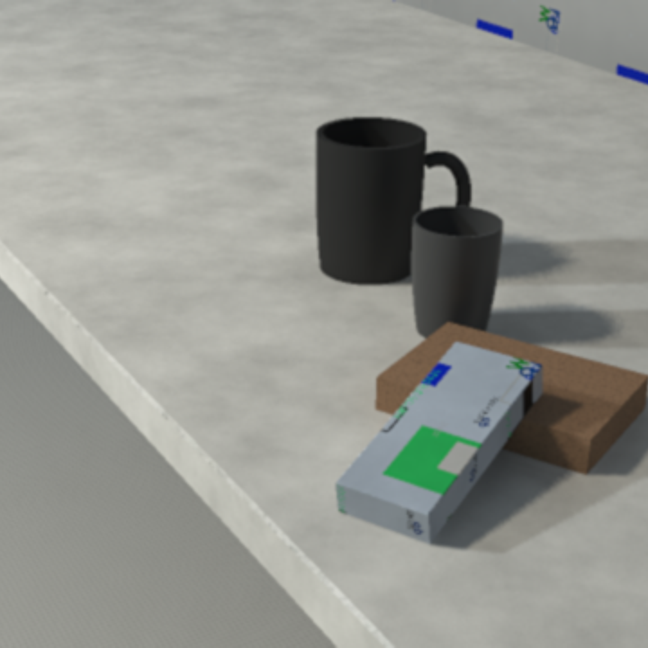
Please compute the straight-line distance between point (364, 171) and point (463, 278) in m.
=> 0.108 m.
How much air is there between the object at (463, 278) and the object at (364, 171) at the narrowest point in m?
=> 0.046 m.
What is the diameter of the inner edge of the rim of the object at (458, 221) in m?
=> 0.049 m.
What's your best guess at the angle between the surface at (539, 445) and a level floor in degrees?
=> 90°.
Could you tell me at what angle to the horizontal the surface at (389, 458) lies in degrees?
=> 12°.
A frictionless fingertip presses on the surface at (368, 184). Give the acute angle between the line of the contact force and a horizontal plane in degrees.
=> 1°.
